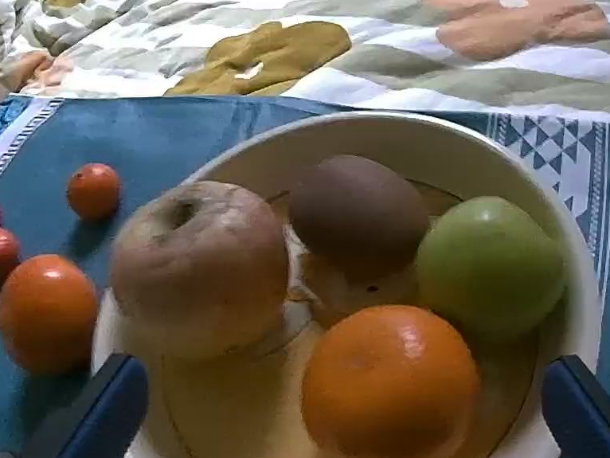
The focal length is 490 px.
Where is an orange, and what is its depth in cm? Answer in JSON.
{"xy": [389, 381], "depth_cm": 13.2}
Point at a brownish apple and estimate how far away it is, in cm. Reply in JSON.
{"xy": [201, 269], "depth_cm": 15.9}
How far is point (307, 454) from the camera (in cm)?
16.9
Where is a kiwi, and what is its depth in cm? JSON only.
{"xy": [358, 213], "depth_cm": 19.1}
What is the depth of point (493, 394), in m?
0.163
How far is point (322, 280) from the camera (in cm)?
21.5
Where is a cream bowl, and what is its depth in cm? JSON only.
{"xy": [580, 297], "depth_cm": 15.2}
